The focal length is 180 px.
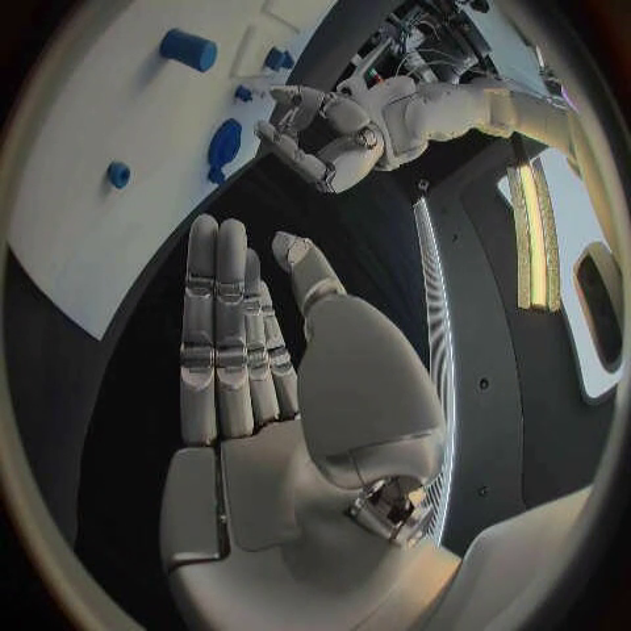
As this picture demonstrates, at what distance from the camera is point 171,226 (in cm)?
17.9

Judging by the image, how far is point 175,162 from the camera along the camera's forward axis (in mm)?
121

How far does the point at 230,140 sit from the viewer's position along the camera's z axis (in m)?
0.176

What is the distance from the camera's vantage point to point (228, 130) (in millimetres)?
162

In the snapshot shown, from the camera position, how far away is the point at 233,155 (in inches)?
7.73
